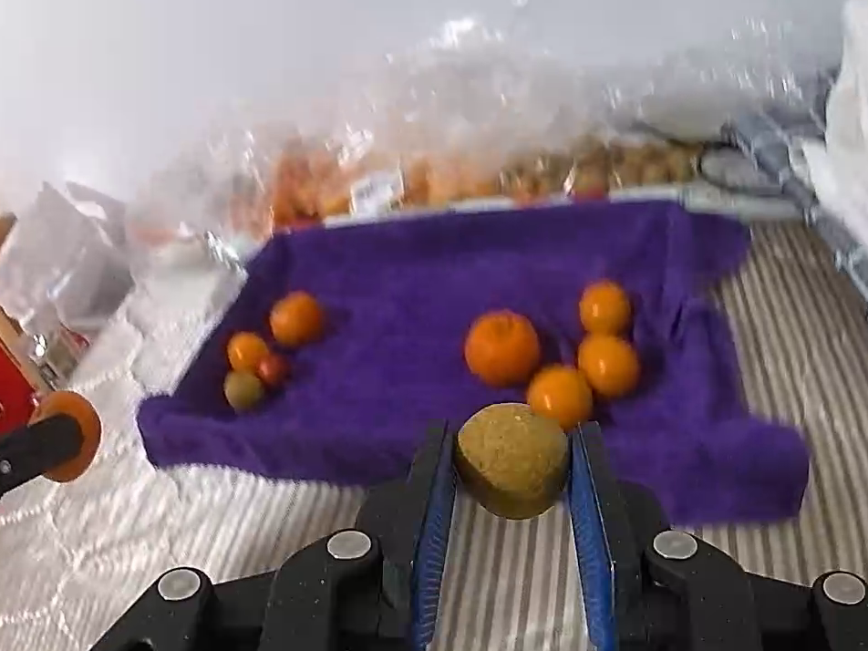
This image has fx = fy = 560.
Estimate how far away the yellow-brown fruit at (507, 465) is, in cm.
11.7
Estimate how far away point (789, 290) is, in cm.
34.3
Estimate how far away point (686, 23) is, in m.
0.461
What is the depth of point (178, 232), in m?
0.510
